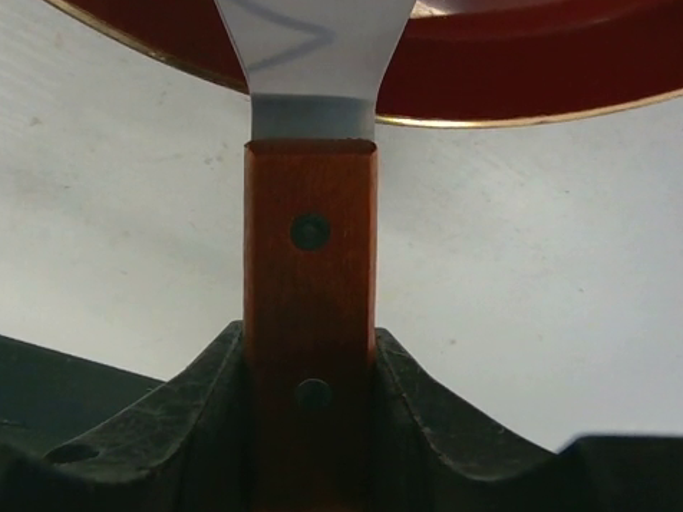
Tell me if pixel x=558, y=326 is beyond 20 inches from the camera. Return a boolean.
False
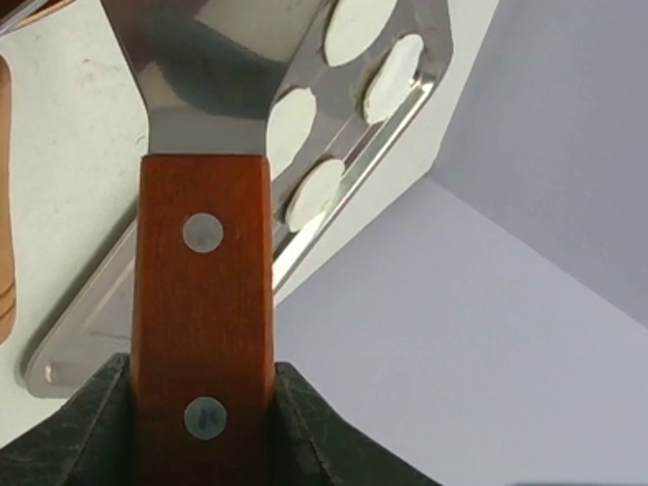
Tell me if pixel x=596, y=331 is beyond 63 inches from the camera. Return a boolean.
False
